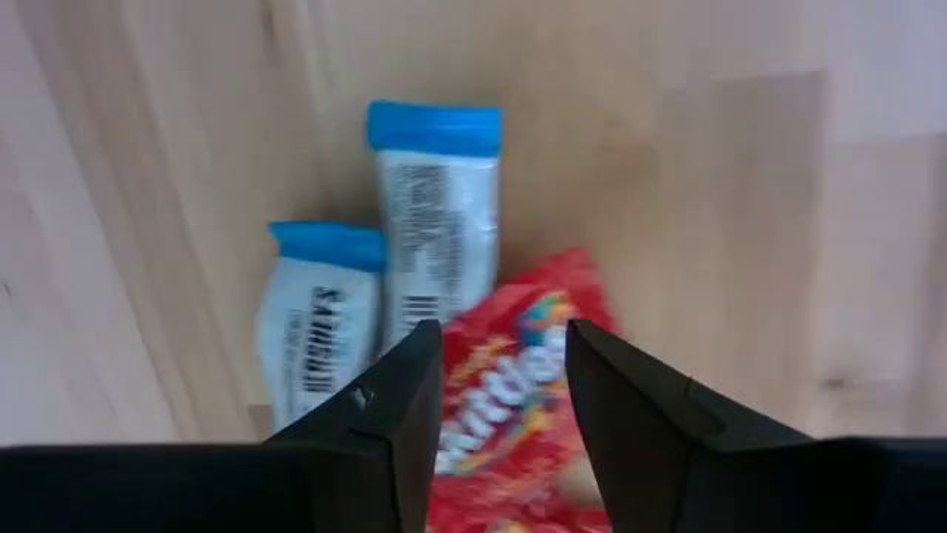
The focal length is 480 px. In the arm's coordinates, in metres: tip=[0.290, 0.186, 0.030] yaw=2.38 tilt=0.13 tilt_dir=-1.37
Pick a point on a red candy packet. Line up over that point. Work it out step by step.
Red candy packet: pixel (511, 438)
Going straight down, the gripper lands at: (518, 313)
Offset right in the image: about -0.001 m
Offset up in the image: about -0.037 m
Image right, in the arm's axes = (cos(yaw), sin(yaw)) = (cos(2.38), sin(2.38)) = (-0.724, 0.690)
Image up, in the arm's axes = (-sin(yaw), cos(yaw)) = (-0.690, -0.724)
Move = offset right * image right + offset up * image up = -0.001 * (-0.724, 0.690) + (-0.037) * (-0.690, -0.724) = (0.026, 0.026) m
New position = tip + move = (0.290, 0.186) + (0.026, 0.026) = (0.316, 0.212) m
Length of the move = sqrt(0.026^2 + 0.026^2) = 0.037 m
Lined up before the move (within 0.02 m)? 0.037 >= 0.02, so no
